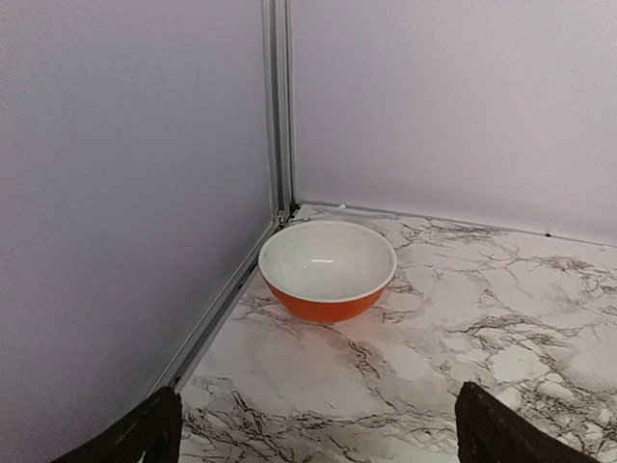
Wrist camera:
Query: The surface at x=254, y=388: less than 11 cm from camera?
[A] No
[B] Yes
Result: [A]
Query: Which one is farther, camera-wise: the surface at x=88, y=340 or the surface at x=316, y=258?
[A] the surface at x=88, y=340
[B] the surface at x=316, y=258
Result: [B]
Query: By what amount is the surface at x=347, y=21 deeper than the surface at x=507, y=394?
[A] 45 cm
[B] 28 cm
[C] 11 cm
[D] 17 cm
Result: [D]
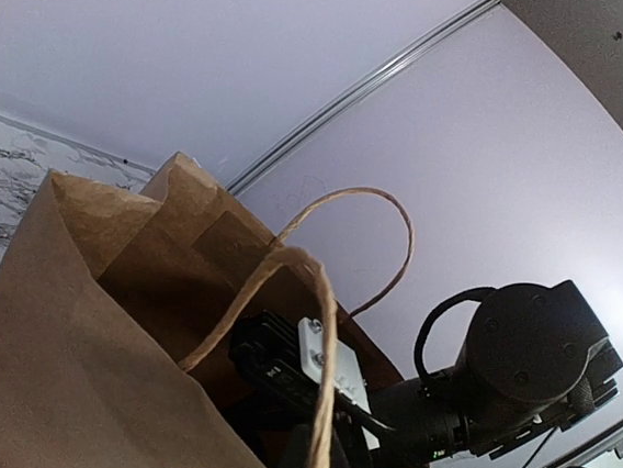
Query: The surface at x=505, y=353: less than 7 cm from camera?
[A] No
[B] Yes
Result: [A]
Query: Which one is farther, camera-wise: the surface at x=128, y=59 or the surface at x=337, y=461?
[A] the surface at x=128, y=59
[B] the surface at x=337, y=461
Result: [A]
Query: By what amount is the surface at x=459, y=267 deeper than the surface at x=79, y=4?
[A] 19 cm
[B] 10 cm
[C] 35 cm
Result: [C]
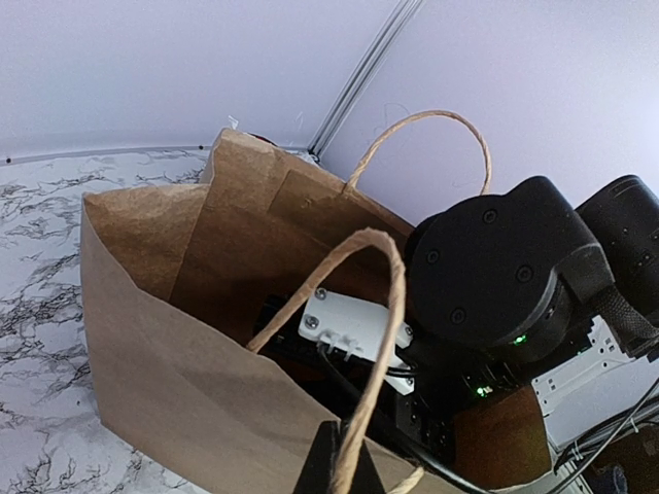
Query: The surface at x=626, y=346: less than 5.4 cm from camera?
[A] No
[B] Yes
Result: [A]
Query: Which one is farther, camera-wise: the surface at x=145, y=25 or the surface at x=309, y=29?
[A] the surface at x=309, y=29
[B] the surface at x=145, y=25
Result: [A]
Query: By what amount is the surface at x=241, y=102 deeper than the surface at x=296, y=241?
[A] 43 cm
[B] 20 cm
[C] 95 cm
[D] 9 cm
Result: [A]
